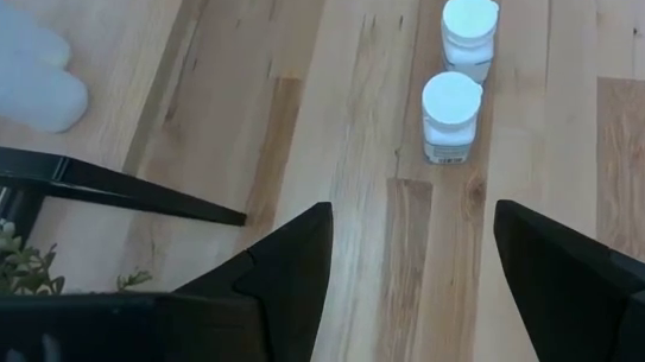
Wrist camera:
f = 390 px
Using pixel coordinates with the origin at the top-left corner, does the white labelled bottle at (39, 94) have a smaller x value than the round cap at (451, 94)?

yes

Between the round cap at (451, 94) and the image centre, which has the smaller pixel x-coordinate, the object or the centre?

the centre

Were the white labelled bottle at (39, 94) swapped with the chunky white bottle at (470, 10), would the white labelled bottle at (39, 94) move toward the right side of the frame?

yes

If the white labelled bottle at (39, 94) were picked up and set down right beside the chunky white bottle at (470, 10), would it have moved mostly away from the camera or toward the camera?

away from the camera

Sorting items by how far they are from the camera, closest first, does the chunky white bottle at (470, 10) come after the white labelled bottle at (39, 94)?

yes

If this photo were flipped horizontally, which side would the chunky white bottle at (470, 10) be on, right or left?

left

